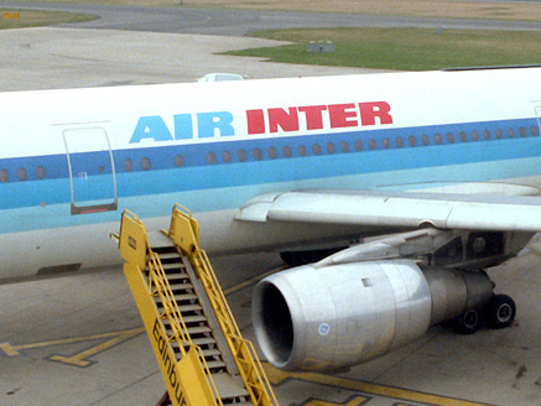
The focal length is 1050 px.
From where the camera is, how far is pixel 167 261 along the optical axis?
14.8 meters

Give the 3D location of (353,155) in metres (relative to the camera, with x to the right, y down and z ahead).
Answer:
(1.49, -0.86, 18.82)

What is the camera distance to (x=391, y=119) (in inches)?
763

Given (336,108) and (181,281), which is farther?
(336,108)

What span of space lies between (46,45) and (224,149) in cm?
5139

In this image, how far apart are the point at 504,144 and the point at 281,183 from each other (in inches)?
195

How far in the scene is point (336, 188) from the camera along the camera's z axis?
18.6 metres

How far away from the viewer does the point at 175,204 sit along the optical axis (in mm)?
17095

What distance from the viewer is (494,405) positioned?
50.0 feet

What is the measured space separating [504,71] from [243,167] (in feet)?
24.4

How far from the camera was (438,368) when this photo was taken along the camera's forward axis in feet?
54.9

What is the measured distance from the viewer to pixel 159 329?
44.2 feet

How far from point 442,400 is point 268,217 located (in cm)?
424

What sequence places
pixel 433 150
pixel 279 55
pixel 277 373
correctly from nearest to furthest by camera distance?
1. pixel 277 373
2. pixel 433 150
3. pixel 279 55

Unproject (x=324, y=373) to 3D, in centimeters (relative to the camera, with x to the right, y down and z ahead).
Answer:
(84, 260, 1619)

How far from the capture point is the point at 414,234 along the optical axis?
16.8 m

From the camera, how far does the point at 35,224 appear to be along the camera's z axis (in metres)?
16.2

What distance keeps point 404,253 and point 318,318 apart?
2.89m

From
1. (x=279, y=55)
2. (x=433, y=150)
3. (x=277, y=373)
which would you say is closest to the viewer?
(x=277, y=373)

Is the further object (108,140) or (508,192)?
(508,192)

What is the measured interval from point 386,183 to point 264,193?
2461 mm

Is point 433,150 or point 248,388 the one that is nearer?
point 248,388

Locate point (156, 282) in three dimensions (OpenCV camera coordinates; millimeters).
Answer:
(-1505, 1054, 14079)
